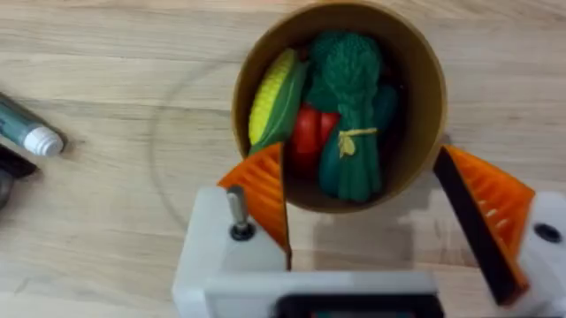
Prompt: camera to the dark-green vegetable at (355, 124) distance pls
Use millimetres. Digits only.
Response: 229

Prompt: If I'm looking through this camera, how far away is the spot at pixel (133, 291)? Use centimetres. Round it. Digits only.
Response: 34

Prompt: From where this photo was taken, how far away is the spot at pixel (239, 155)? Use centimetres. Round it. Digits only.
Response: 33

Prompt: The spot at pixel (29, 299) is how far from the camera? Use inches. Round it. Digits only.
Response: 14

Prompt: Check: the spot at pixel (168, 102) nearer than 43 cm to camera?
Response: Yes

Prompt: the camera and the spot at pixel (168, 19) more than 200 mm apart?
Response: Yes

